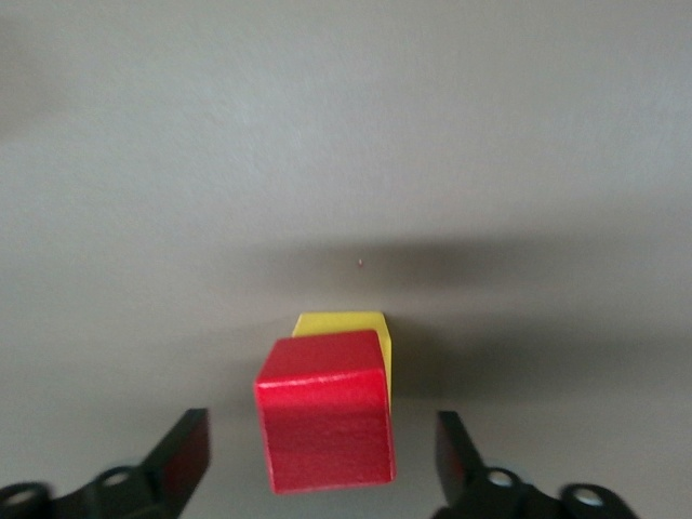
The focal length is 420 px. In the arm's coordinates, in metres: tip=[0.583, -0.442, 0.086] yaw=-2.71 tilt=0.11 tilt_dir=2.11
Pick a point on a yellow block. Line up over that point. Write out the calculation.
Yellow block: at (314, 323)
Spot straight below the gripper: (324, 407)
Gap right in the picture: about -0.009 m
Gap up in the picture: about 0.011 m
Picture right, in the arm's axes = (cos(yaw), sin(yaw)) = (cos(-2.71), sin(-2.71)) = (-0.908, -0.418)
Picture up, in the arm's axes = (-sin(yaw), cos(yaw)) = (0.418, -0.908)
Move = gap right * picture right + gap up * picture up = -0.009 * (-0.908, -0.418) + 0.011 * (0.418, -0.908) = (0.013, -0.006) m
New position = tip + move = (0.583, -0.442) + (0.013, -0.006) = (0.596, -0.448) m
Length of the move = sqrt(0.013^2 + (-0.006)^2) = 0.014 m
Lined up before moving (within 0.02 m)? 0.014 < 0.02, so yes
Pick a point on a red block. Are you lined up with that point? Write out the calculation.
Red block: at (320, 384)
Spot straight below the gripper: (324, 407)
Gap right in the picture: about -0.002 m
Gap up in the picture: about 0.010 m
Picture right, in the arm's axes = (cos(yaw), sin(yaw)) = (cos(-2.71), sin(-2.71)) = (-0.908, -0.418)
Picture up, in the arm's axes = (-sin(yaw), cos(yaw)) = (0.418, -0.908)
Move = gap right * picture right + gap up * picture up = -0.002 * (-0.908, -0.418) + 0.010 * (0.418, -0.908) = (0.006, -0.008) m
New position = tip + move = (0.583, -0.442) + (0.006, -0.008) = (0.589, -0.450) m
Length of the move = sqrt(0.006^2 + (-0.008)^2) = 0.010 m
Lined up (within 0.02 m)? 0.010 < 0.02, so yes
